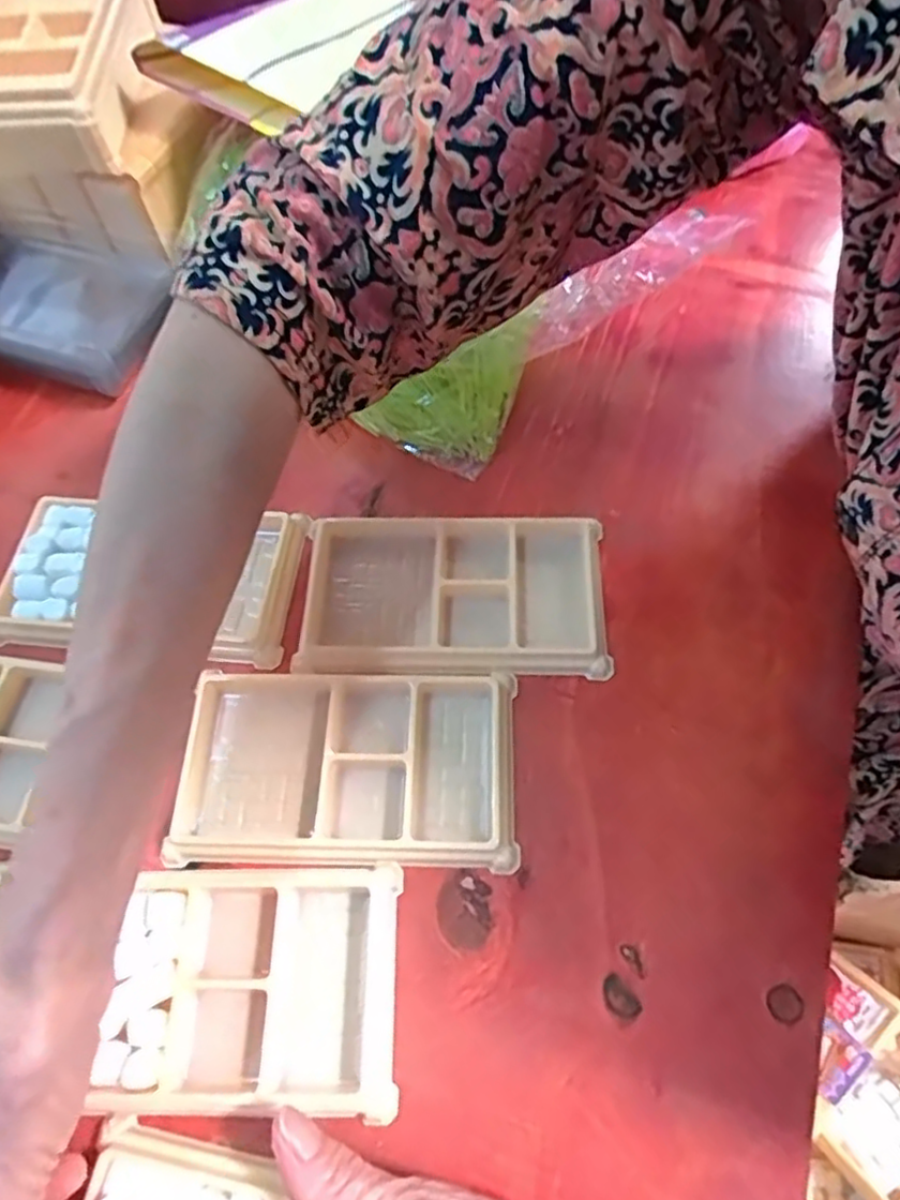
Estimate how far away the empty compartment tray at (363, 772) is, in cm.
28.5
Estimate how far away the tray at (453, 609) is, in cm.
31.8
